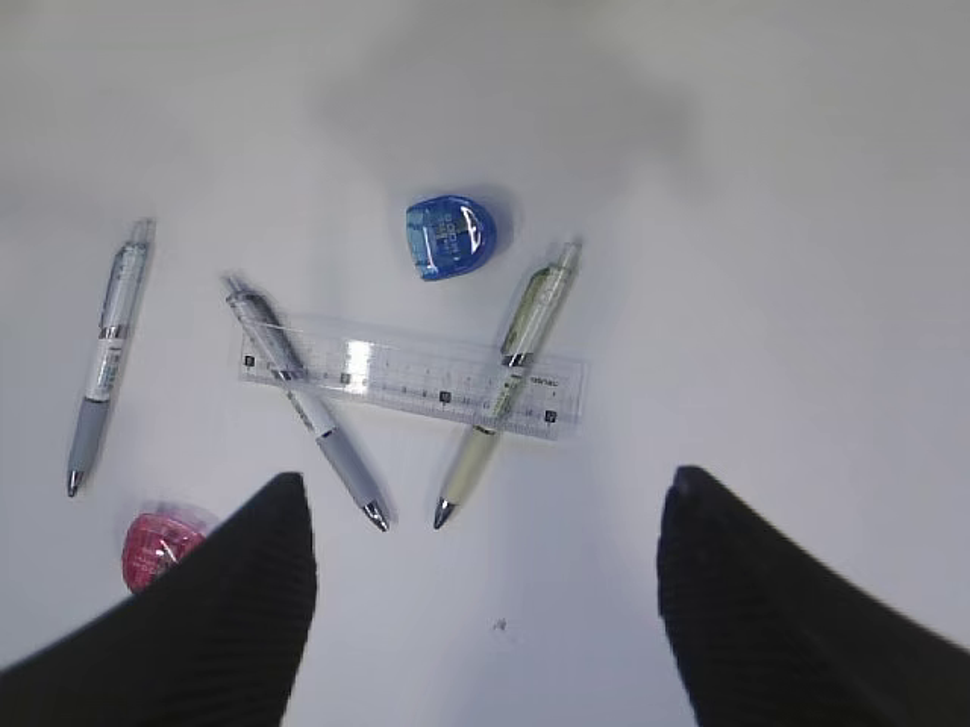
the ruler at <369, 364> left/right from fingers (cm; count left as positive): 5
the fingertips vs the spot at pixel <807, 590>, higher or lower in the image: higher
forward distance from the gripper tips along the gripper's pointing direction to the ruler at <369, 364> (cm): 23
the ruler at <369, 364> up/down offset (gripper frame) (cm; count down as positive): 9
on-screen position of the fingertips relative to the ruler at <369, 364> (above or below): below
